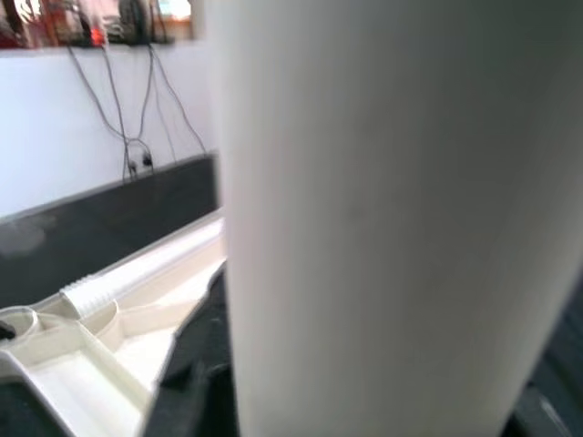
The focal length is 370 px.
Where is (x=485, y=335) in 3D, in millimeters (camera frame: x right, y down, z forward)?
(28, 17, 53)

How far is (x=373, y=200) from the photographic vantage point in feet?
0.15

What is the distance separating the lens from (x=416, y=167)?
0.04 m

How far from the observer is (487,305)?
5.1 cm

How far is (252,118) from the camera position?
5.0cm

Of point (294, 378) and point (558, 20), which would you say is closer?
point (558, 20)

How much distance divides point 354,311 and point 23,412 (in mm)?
346

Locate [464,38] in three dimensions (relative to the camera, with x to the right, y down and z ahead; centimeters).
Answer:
(1.9, -1.9, 4.0)

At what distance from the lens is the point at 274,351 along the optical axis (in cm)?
6.1

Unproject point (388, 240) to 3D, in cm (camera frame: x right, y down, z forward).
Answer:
(1.3, 0.3, 4.8)

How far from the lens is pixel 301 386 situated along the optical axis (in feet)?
0.20

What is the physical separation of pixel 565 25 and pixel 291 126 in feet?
0.10

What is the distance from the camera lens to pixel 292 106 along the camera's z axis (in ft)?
0.15

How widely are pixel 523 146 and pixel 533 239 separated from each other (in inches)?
0.51

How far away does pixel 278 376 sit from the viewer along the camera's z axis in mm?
62

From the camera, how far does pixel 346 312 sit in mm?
53

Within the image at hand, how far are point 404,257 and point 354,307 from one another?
10 millimetres

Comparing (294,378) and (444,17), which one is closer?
(444,17)

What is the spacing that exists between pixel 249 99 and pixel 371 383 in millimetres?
46

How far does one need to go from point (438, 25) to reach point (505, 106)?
1.2cm
